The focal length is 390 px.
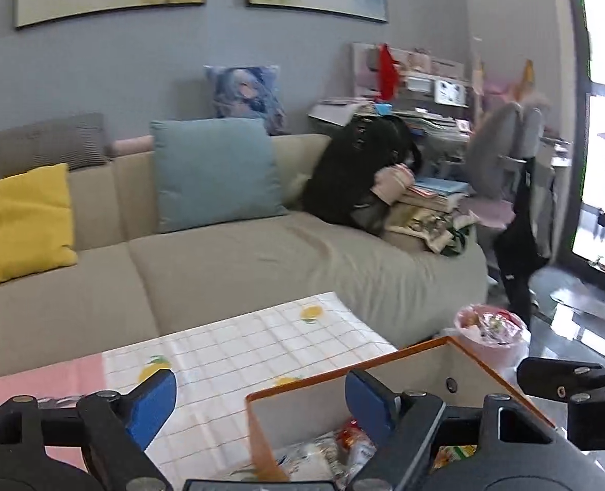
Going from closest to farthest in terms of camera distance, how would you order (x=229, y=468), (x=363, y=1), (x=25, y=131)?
(x=229, y=468)
(x=25, y=131)
(x=363, y=1)

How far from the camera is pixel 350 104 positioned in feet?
5.260

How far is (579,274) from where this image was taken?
178.9 centimetres

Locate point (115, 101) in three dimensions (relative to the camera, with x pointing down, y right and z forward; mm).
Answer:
(-584, -709, 1304)

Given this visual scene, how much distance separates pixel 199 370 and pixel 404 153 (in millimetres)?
1002

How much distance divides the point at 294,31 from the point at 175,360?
1537 mm

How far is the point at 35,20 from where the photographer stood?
1007 mm

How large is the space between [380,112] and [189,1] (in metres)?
0.937

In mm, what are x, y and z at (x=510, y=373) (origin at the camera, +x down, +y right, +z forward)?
(337, 592, 924)

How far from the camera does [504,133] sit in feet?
3.951

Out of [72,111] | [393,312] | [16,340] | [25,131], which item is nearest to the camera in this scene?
[16,340]

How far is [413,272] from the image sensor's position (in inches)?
41.35

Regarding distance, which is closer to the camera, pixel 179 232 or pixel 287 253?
pixel 287 253

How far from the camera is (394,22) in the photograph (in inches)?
71.20

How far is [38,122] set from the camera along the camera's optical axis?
3.734ft

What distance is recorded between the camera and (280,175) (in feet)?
4.600

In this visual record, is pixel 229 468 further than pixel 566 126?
No

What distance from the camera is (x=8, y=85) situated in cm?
105.9

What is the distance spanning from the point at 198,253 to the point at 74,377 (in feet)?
1.758

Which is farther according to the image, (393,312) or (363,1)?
(363,1)

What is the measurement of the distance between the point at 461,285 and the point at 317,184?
59.1 centimetres

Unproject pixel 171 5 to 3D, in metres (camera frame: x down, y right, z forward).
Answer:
(-0.991, -0.492, 1.278)

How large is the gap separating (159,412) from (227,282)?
2.585 feet
